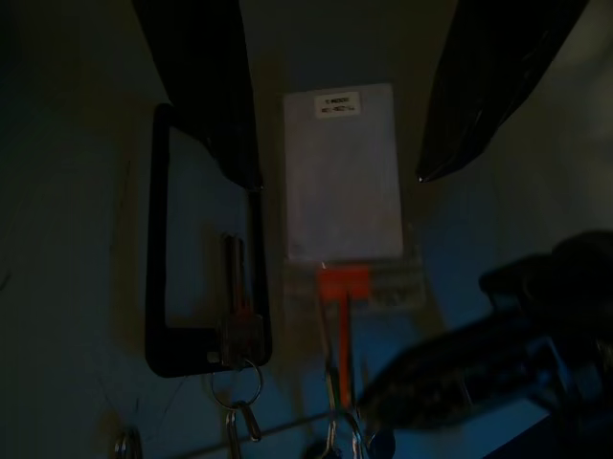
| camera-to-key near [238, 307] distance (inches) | 6.9 |
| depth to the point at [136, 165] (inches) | 6.4 |
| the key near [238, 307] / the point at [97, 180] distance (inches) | 3.2 |
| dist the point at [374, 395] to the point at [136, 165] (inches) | 5.4 |
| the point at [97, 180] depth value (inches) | 5.9 |
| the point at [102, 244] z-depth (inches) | 5.7 |
